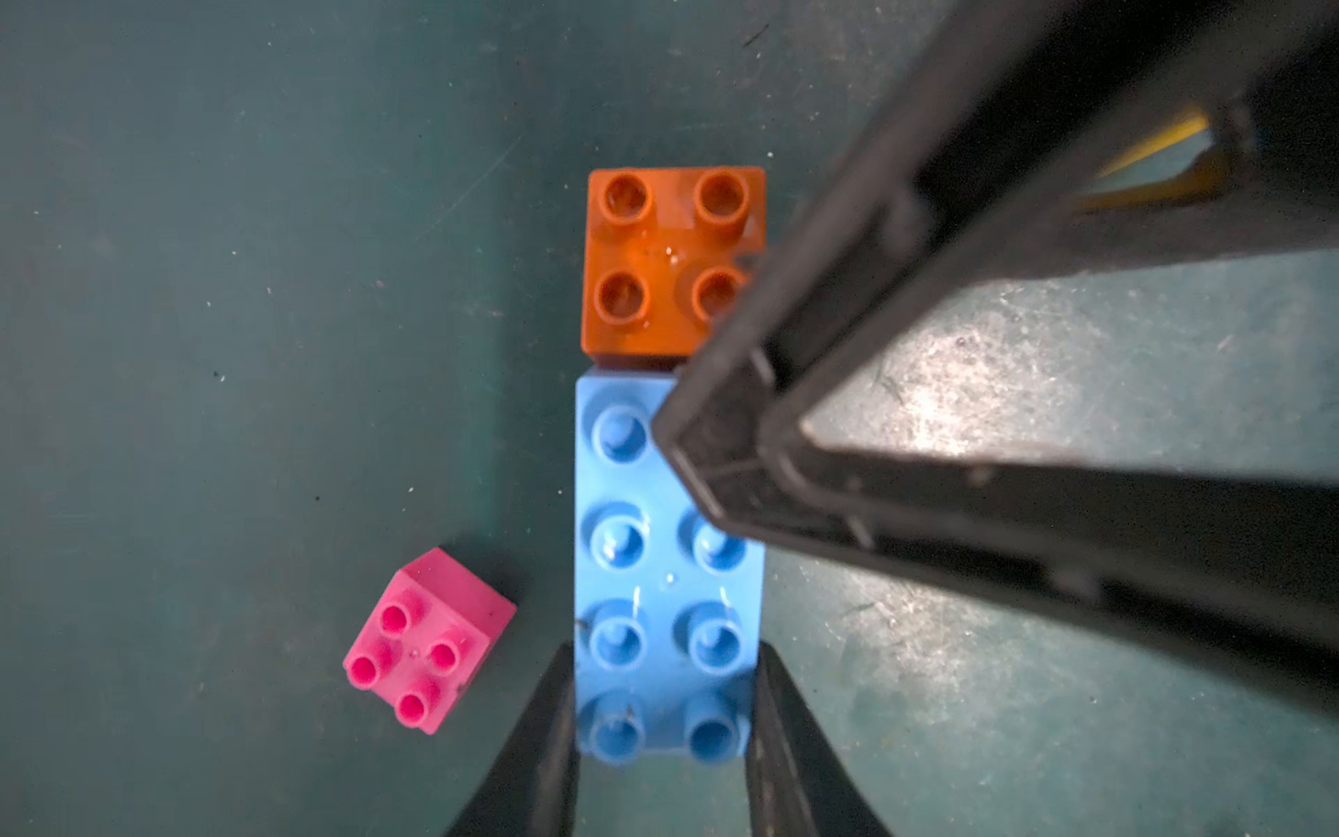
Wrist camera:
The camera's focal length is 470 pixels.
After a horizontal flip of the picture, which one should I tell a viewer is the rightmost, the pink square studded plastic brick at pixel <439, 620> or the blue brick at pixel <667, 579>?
the pink square studded plastic brick
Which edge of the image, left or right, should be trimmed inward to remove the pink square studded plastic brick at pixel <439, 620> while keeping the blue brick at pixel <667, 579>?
left
